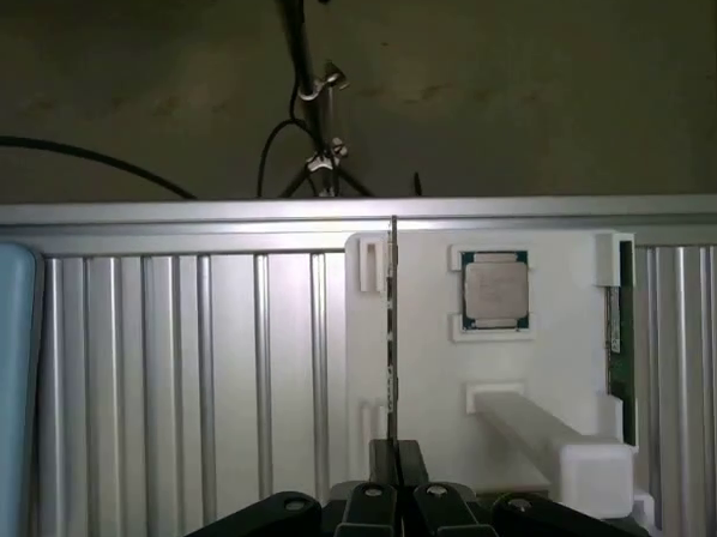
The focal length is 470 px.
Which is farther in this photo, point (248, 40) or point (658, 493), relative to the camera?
point (248, 40)

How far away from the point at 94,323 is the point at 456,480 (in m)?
0.27

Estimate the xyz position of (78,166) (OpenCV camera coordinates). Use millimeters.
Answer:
(-705, -258, 1186)

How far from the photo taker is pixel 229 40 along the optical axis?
1.22 m

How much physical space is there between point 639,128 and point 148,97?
1.28 m

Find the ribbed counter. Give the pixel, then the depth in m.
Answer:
(194, 380), 0.326 m

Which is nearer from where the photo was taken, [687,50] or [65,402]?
[65,402]

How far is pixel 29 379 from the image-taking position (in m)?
0.30

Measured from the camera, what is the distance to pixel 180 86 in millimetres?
1210

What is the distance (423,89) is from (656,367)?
3.426ft

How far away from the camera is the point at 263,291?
330mm

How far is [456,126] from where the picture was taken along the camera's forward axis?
4.014 ft

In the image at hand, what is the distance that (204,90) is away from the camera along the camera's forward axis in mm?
1211

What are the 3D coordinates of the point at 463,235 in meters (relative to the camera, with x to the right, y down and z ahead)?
(0.073, -0.023, 0.326)

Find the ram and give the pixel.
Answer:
(391,332)

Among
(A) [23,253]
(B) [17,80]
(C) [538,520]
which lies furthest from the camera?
(B) [17,80]

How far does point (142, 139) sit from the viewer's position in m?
1.20

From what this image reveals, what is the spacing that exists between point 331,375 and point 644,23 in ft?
4.68

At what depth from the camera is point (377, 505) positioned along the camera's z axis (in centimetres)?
10.1
